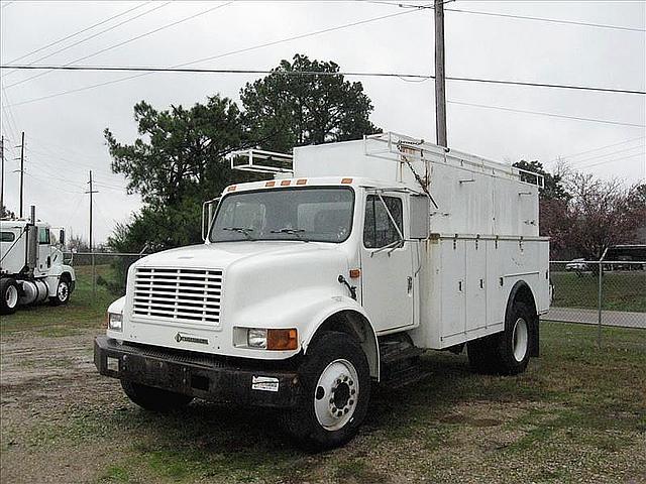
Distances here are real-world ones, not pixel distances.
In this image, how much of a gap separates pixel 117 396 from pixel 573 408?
4744 mm

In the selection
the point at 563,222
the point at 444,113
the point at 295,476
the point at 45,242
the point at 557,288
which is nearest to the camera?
the point at 45,242

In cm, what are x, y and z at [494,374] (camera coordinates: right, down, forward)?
(223, 173, 915)

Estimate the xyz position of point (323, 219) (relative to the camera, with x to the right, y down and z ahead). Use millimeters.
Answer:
(5, -213, 6570)

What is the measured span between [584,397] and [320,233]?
12.5 ft

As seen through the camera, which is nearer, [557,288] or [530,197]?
[530,197]

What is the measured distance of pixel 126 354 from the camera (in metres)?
5.71

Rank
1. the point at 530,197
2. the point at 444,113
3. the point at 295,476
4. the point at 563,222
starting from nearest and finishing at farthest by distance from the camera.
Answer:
the point at 295,476 < the point at 530,197 < the point at 444,113 < the point at 563,222

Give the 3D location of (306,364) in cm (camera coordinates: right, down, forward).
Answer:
(-13, 94, 539)

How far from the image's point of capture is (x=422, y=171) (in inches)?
291

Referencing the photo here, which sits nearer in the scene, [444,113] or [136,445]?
[136,445]

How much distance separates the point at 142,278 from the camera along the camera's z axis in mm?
5785

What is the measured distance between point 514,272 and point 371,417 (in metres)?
3.37

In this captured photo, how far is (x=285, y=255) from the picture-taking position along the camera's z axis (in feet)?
18.6

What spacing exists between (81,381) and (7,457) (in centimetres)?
419

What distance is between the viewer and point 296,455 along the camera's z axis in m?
5.61

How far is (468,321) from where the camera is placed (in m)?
7.85

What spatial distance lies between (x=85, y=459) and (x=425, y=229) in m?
3.58

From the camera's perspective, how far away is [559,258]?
32.2m

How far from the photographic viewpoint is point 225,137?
18.0m

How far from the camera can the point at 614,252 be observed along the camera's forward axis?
29.7m

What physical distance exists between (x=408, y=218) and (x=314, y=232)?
1.08 m

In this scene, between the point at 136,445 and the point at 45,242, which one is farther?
the point at 136,445
